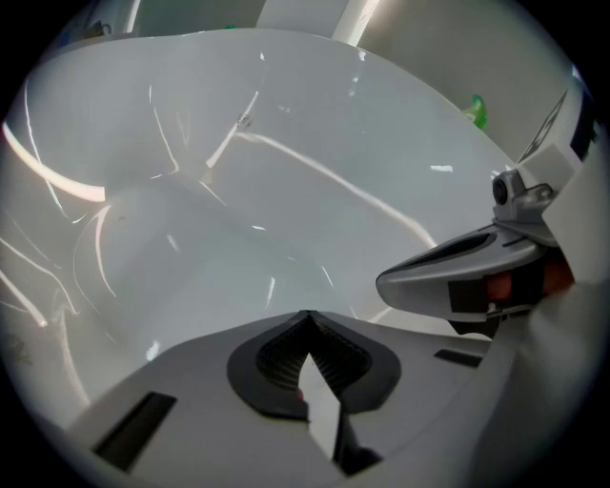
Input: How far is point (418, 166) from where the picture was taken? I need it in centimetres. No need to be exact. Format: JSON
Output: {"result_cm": 19}
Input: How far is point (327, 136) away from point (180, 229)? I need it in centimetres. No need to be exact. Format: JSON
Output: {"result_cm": 36}
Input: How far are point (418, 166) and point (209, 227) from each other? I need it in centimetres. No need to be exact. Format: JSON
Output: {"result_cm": 44}
